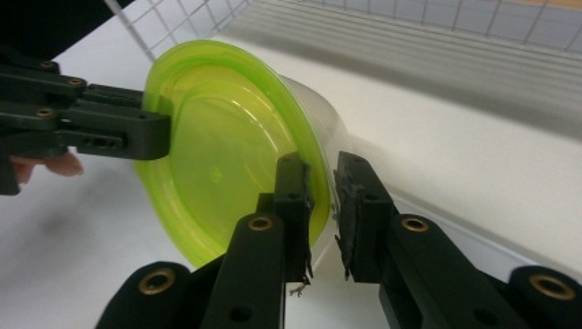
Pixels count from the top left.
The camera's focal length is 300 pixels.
point (55, 41) camera distance - 486 mm
point (555, 133)-point (121, 258) closer to camera - Point (555, 133)
estimated depth of point (393, 111) - 212 mm
point (249, 106) vs point (564, 198) closest - Point (249, 106)
point (555, 133) distance from point (121, 258) - 293 mm
